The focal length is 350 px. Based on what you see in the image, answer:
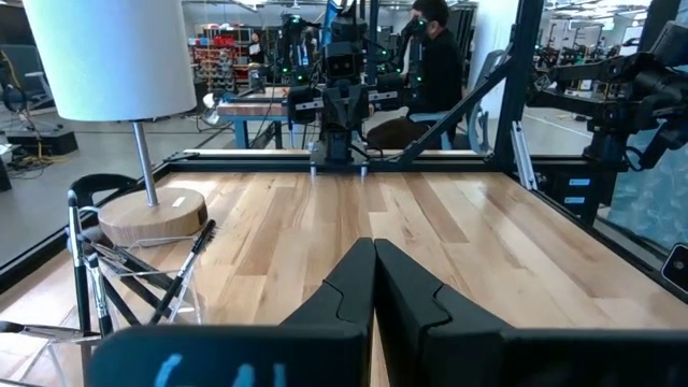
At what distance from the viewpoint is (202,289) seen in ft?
1.27

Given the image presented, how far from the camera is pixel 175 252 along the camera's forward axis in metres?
0.46

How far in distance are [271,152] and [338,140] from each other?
0.19 metres

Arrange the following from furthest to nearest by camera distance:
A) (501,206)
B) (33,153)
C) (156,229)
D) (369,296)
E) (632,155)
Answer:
1. (33,153)
2. (632,155)
3. (501,206)
4. (156,229)
5. (369,296)

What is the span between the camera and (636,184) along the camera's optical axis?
2239 millimetres

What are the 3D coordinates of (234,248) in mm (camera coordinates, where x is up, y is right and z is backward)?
(-69, -150, -465)

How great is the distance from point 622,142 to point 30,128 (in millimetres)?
5195

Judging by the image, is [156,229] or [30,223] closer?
[156,229]

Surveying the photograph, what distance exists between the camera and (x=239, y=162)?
772 millimetres

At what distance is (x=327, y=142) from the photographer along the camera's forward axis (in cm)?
74.1

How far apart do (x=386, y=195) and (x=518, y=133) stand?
0.33m

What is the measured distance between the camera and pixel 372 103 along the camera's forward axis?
58.9cm

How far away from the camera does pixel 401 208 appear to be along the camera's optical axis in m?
0.59

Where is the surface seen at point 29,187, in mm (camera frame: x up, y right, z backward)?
(84, -2847, -3092)

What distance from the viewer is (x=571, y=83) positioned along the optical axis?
0.76m

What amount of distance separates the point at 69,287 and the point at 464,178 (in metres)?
0.67

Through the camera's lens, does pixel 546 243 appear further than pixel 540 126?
No

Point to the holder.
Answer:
(118, 290)
